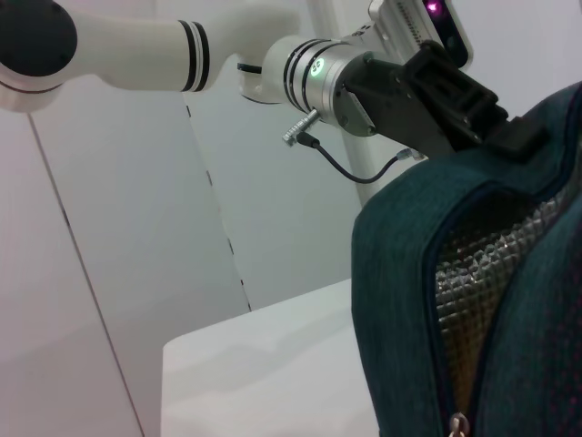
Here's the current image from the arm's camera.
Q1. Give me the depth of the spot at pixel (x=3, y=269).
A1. About 1.33 m from the camera.

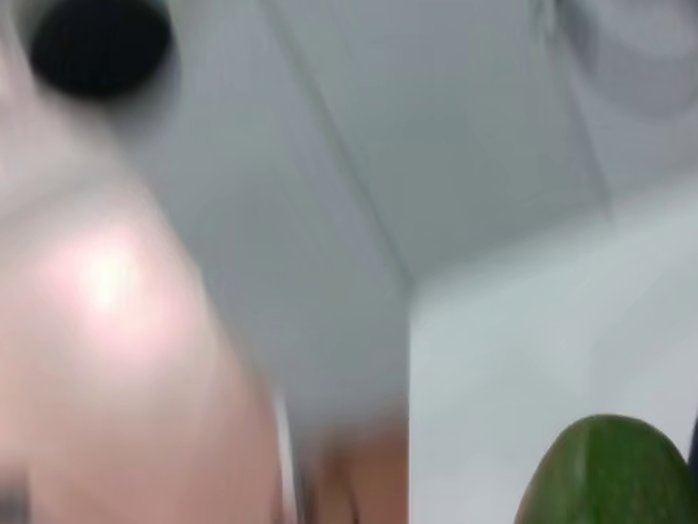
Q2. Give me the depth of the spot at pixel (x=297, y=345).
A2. About 1.15 m from the camera.

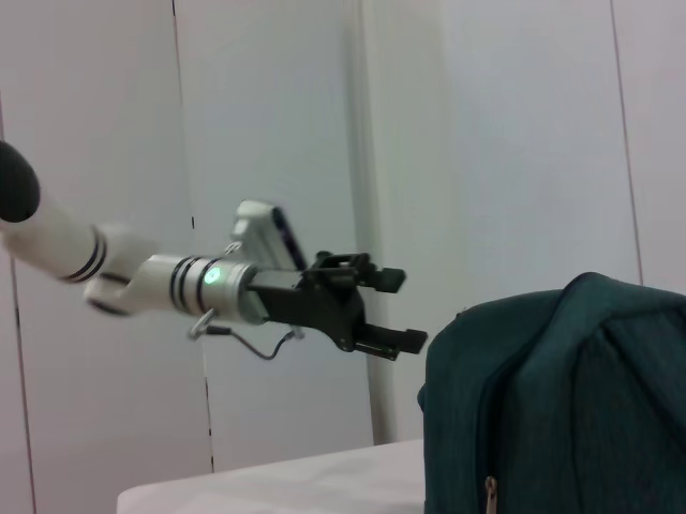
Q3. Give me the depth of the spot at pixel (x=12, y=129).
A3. About 1.25 m from the camera.

